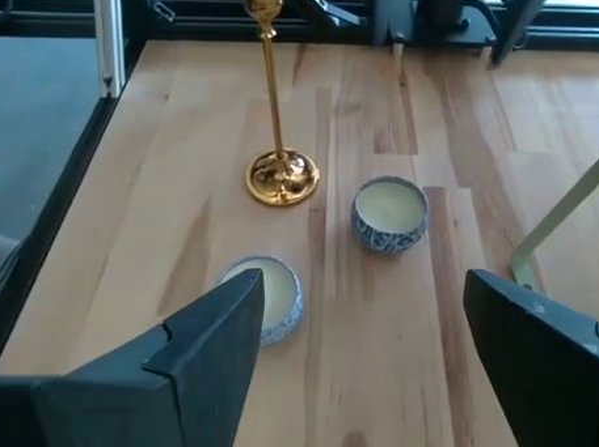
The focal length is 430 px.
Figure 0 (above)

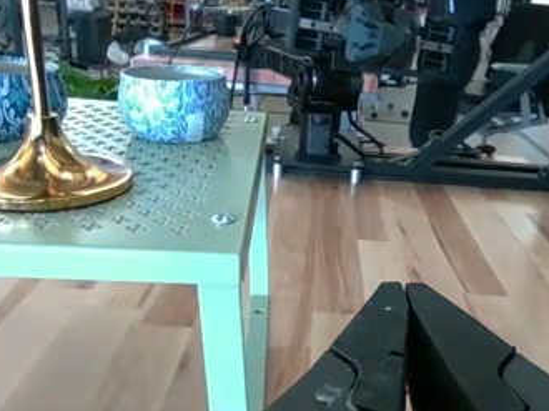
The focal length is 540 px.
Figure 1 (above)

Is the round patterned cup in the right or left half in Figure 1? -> Left
